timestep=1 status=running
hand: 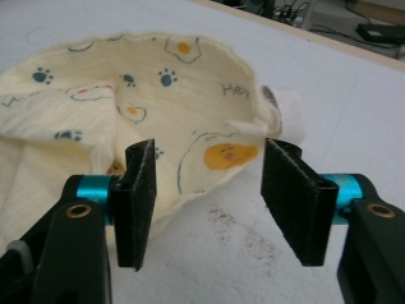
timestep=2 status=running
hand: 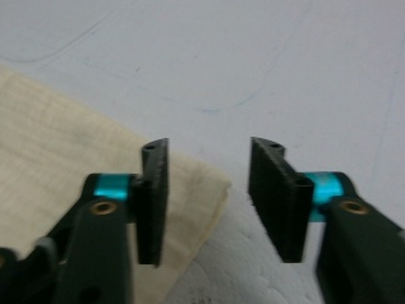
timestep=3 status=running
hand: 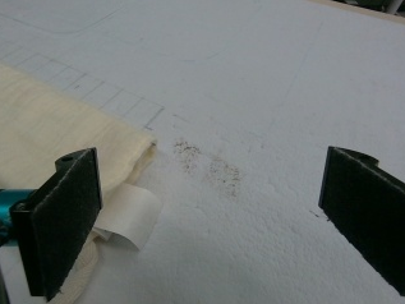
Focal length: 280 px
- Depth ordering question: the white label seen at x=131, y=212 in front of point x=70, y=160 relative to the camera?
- No
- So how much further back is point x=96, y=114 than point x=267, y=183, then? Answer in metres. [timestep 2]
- 0.053 metres
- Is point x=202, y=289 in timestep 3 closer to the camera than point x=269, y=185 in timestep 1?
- No
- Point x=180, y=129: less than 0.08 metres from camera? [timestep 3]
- No
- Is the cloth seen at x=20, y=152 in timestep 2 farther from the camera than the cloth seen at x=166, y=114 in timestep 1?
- No
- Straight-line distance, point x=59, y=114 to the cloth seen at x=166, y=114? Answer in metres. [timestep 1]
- 0.077 metres
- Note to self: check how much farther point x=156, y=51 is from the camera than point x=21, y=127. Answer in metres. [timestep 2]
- 0.053 metres
